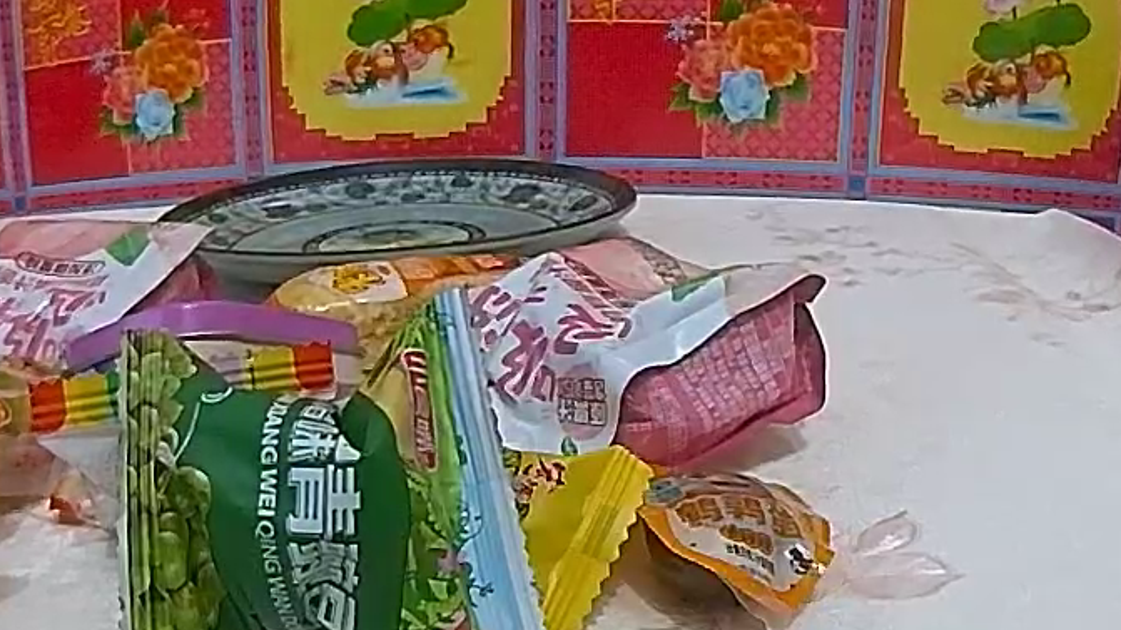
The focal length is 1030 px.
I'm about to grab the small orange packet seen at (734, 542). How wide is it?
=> 3.0 cm.
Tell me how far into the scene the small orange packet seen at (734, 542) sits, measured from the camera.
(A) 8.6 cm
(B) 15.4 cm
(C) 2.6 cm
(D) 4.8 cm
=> B
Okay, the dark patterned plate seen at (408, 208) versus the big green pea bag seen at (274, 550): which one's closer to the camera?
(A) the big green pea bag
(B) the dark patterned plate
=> A
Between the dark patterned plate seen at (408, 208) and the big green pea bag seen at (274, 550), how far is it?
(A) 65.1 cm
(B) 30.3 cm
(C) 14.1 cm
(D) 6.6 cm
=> B
